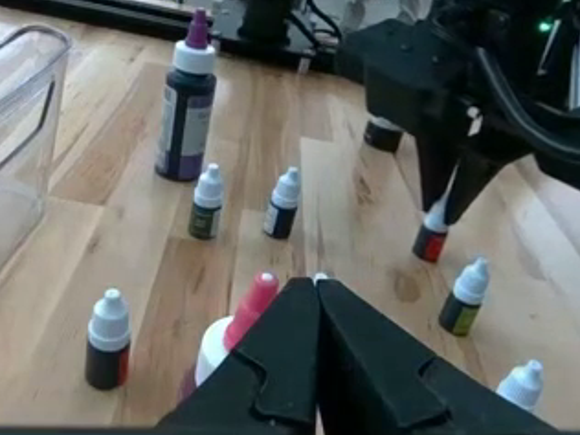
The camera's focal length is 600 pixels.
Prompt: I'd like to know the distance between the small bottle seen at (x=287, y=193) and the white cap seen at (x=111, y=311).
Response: approx. 6.4 inches

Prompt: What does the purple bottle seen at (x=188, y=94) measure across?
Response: approx. 1.2 inches

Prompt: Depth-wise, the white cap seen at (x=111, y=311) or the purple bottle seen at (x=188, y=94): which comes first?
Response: the white cap

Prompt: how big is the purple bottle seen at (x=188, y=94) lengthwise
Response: approx. 4.6 inches

